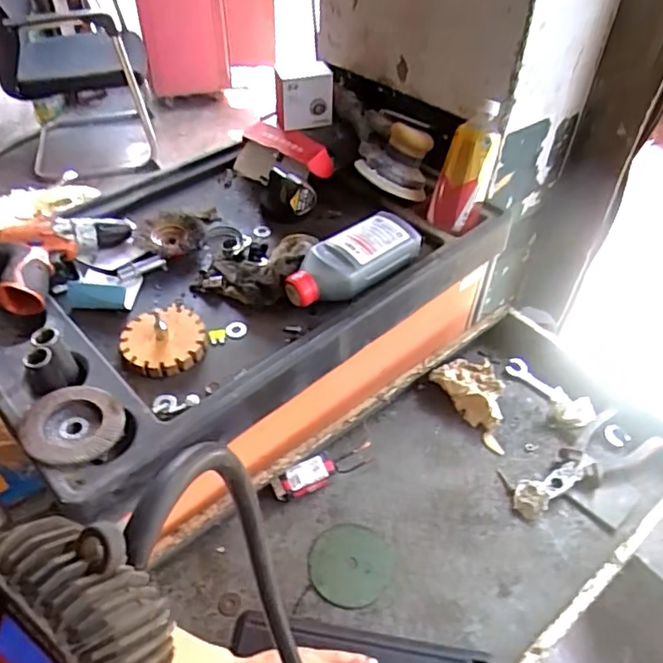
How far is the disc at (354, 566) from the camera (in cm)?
67.9
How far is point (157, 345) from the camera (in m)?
0.62
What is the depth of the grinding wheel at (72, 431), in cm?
55.7
